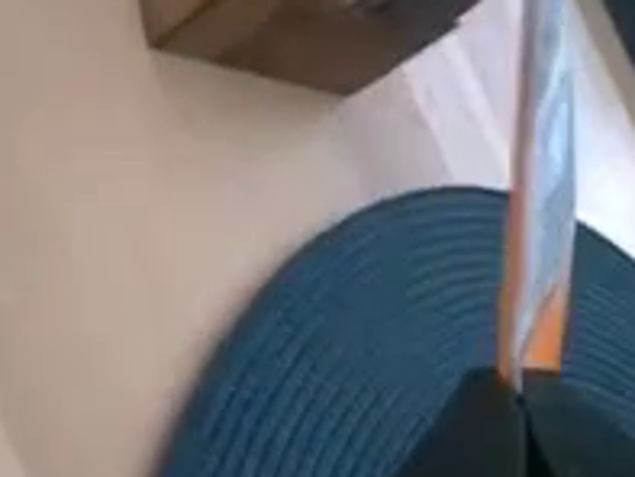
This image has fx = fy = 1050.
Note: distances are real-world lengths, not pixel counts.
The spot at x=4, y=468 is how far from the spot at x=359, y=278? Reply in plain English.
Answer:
Straight-line distance, the spot at x=359, y=278 to the spot at x=4, y=468: 4.8 inches.
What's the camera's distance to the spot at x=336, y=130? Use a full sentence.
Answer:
In camera coordinates, the spot at x=336, y=130 has a depth of 13.1 inches.
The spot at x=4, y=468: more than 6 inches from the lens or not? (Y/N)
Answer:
Y.
